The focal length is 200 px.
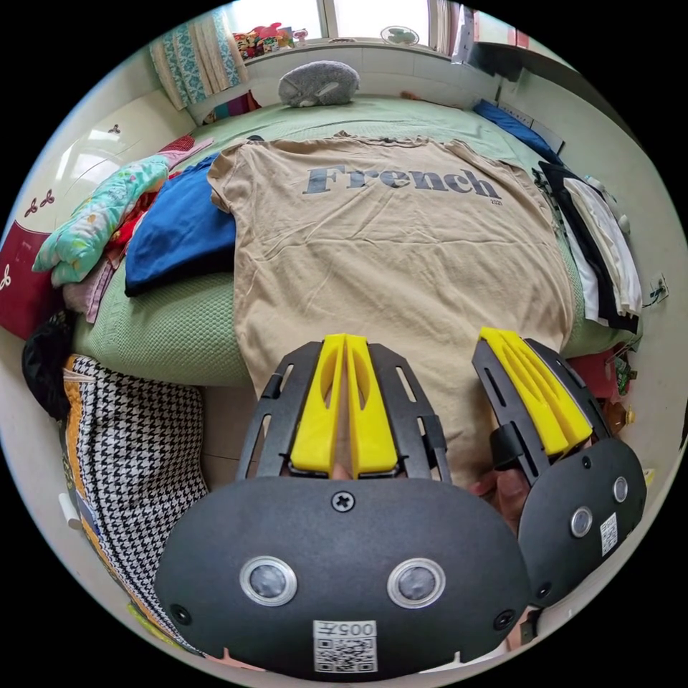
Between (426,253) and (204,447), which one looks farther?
(204,447)

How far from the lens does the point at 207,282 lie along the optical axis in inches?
11.38

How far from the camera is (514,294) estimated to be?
24.0 centimetres

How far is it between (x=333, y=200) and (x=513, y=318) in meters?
0.35

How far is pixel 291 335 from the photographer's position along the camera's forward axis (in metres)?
0.24

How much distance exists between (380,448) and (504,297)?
30.7 cm

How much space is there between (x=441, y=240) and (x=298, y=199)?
0.852ft

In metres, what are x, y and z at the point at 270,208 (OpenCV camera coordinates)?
(-0.137, -0.251, 0.297)

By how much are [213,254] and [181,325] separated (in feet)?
0.43

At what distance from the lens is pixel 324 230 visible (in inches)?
11.15

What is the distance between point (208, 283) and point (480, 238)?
46.6 cm

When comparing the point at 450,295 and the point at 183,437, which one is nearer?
the point at 450,295

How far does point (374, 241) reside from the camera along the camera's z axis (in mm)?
271

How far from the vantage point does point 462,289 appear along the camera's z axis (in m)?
0.25

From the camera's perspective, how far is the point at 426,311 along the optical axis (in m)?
0.24

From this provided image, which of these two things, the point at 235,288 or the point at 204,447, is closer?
the point at 235,288

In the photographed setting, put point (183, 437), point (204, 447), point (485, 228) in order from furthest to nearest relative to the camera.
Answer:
point (204, 447)
point (183, 437)
point (485, 228)

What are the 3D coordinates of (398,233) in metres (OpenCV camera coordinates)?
(0.078, -0.174, 0.272)

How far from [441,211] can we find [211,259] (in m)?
0.40

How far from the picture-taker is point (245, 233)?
25.9cm

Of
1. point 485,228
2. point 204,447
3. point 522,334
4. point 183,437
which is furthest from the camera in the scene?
point 204,447

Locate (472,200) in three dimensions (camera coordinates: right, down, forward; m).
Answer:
(0.249, -0.292, 0.285)

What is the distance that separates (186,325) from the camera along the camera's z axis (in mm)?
275
